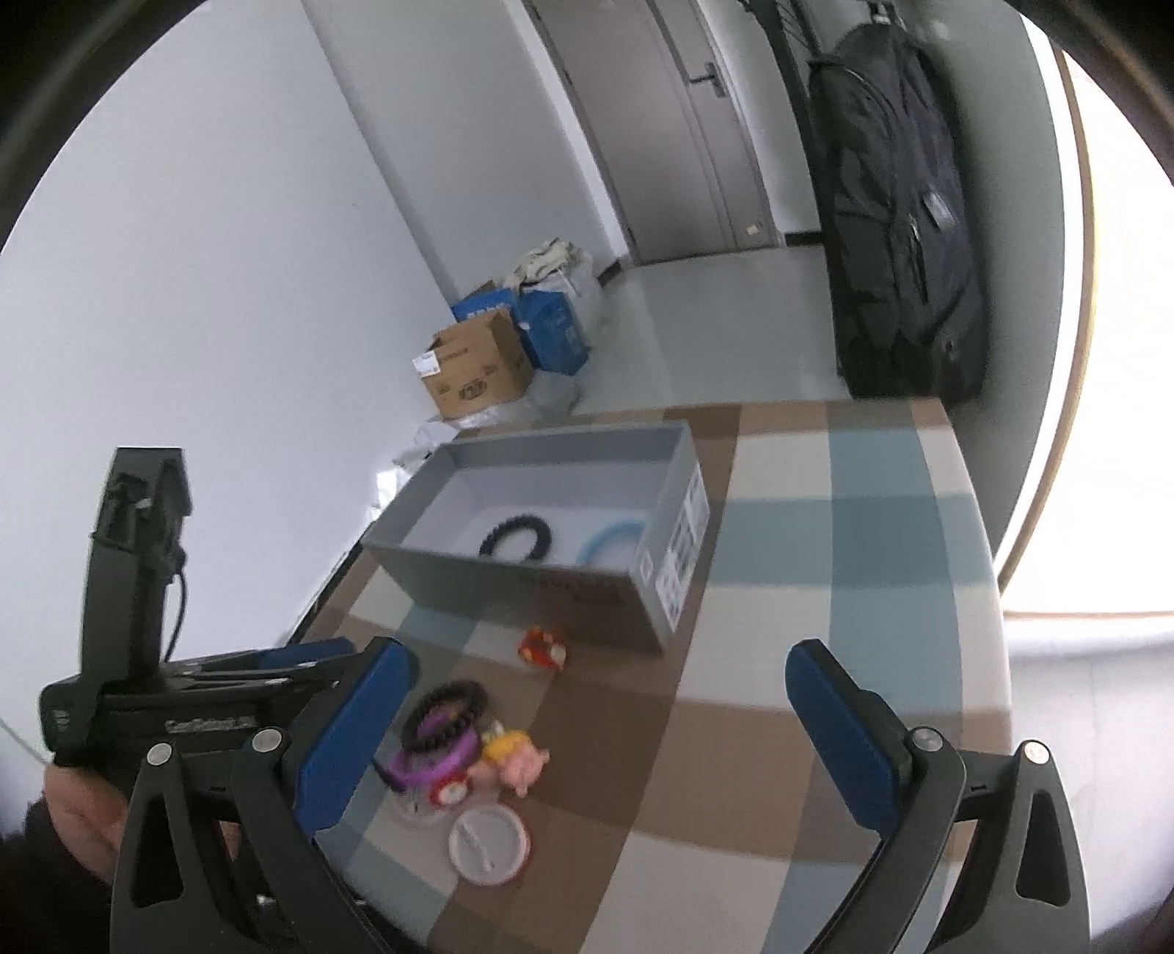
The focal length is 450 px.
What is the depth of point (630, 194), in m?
2.033
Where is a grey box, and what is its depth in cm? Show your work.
Position in the image: (588, 481)
Endpoints: (522, 626), (549, 429)
Apparent span = √((549 − 522)² + (626 − 429)²) = 199 px
Real span ≈ 11.4 cm
Distance = focal length × real span ÷ apparent span = 450 × 11.4 ÷ 199 = 25.8 cm
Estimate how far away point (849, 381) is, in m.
0.484
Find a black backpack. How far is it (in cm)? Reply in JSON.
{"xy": [910, 316], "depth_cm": 32.3}
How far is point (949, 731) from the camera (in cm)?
12.1
